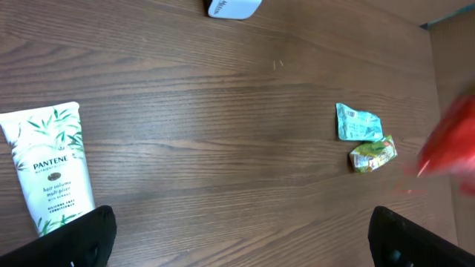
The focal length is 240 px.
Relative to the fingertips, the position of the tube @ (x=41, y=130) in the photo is higher.
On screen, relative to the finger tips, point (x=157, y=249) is lower.
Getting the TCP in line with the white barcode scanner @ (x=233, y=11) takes 0.8 cm left and 8.0 cm up.
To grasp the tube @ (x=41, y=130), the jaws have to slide left.
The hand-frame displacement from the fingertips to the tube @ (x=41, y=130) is 22.0 cm left, 4.1 cm down and 17.1 cm forward.
